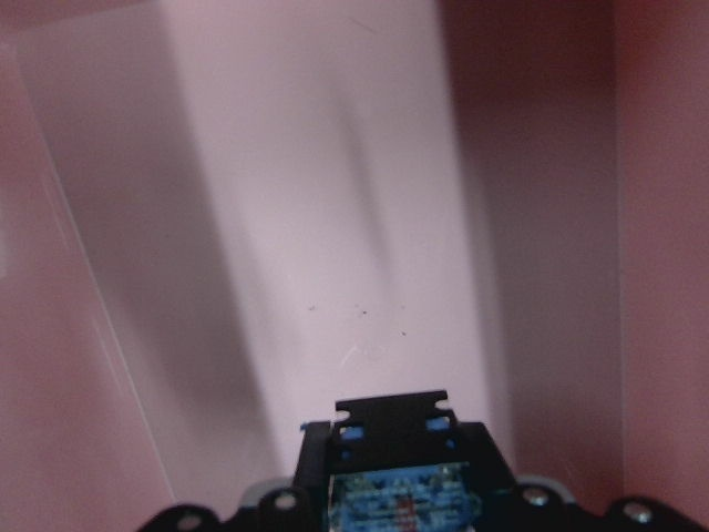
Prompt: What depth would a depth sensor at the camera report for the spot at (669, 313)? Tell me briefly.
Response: Depth: 18.9 centimetres.

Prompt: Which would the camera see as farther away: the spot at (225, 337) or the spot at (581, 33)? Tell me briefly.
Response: the spot at (225, 337)

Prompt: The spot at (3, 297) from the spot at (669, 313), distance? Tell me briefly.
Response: About 23.2 centimetres.

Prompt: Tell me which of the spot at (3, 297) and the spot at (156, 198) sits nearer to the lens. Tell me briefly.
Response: The spot at (3, 297) is nearer the lens.

